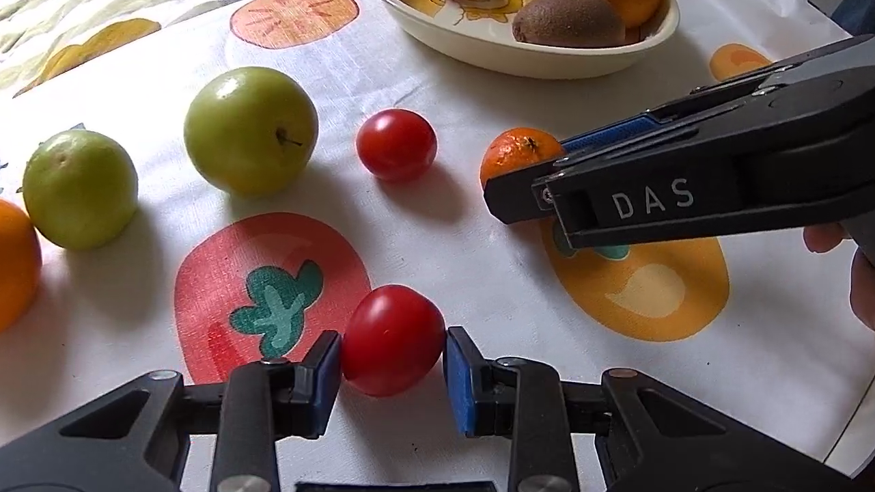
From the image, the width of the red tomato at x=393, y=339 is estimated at 1 inch.
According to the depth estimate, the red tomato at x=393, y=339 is 5 inches from the camera.
